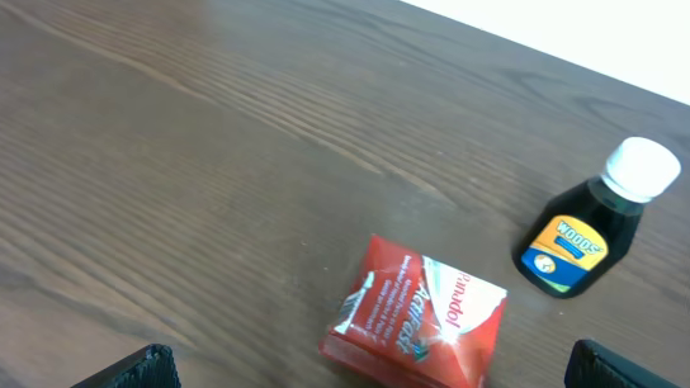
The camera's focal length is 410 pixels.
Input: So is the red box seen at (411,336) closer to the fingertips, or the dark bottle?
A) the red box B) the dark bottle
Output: A
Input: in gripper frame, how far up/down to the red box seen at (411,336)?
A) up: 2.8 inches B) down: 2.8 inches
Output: B
